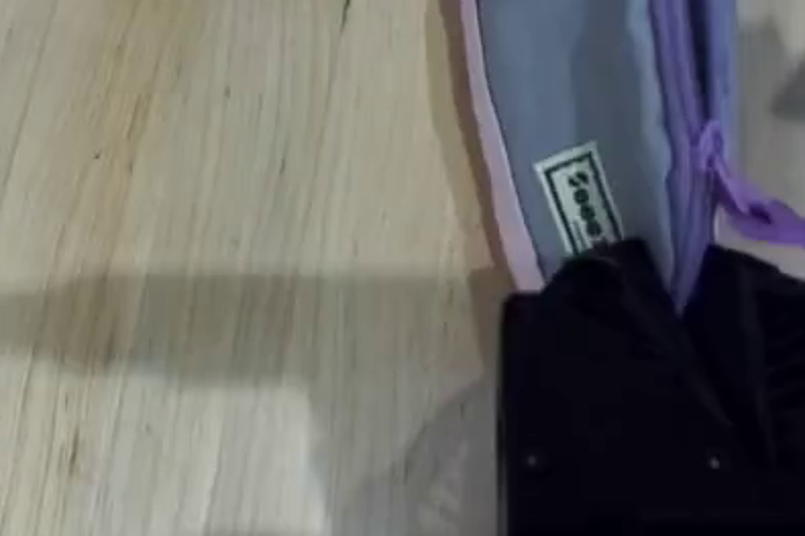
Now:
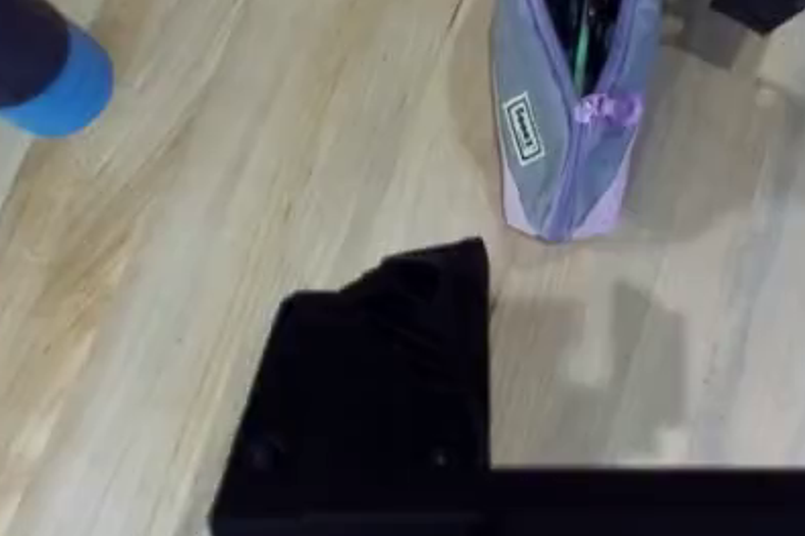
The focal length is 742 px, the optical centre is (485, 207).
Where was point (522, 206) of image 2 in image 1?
hidden
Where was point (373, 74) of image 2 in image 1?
[211, 124]
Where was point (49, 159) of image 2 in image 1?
out of view
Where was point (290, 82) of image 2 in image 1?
[28, 167]
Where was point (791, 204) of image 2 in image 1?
out of view
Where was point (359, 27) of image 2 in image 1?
[162, 34]
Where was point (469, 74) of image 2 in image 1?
[399, 99]
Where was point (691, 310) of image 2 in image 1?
out of view
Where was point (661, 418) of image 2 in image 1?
out of view
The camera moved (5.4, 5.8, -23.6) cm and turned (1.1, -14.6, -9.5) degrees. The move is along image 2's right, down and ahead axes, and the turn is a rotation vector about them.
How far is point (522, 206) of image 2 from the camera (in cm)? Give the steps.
Same point in image 1: hidden, so can't triangulate
Depth: about 46.3 cm
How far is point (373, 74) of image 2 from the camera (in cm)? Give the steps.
Same point in image 1: (211, 124)
Lens distortion: small
Corrected for the turn = (211, 124) rotated by (-1.1, 14.6, 9.5) degrees = (426, 116)
Parallax in x = 426 - 373 = 53 px
Pixels from centre = 426 - 485 = -59 px
Depth = (focal length * move right - pixels from centre * move ahead) / parallax = (742 * 5.4 - (-59) * (-23.6)) / 53 = (4006.8 - 1392.4) / 53 = 2614.4 / 53 = 49.3 cm
